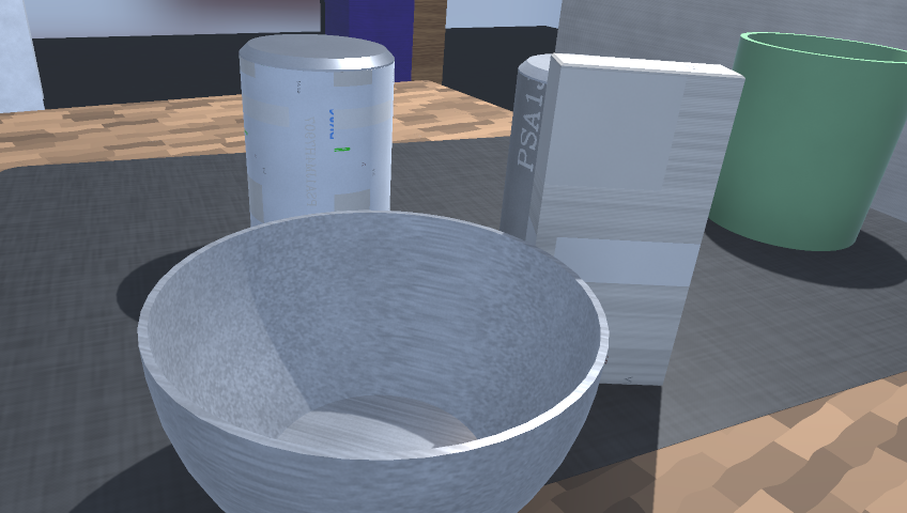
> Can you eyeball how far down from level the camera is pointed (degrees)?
27 deg
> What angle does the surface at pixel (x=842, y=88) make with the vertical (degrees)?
1 deg
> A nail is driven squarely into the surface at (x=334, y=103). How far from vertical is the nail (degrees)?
90 deg
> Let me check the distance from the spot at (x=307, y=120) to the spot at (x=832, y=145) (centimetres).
30.0 cm
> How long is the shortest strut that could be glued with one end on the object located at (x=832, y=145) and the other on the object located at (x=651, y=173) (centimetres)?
17.5 cm
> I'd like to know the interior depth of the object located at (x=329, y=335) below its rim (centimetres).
6.6 cm
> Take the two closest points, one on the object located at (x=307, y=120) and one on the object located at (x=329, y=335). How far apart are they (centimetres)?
7.1 cm
